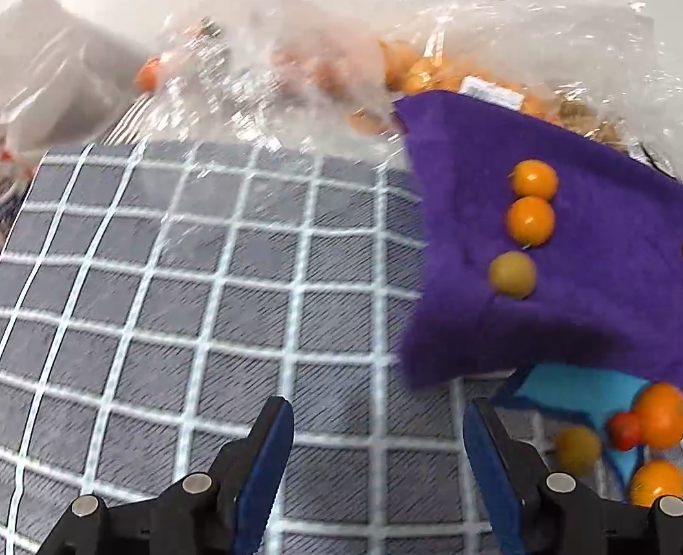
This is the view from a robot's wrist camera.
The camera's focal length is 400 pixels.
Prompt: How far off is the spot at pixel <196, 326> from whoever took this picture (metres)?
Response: 0.189 m

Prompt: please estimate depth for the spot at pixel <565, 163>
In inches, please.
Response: 12.0 in

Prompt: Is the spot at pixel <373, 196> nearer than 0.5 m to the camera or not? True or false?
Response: true

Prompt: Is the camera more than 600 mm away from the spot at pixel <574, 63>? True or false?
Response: false

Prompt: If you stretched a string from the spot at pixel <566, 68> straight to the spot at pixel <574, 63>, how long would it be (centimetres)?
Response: 1.2 cm

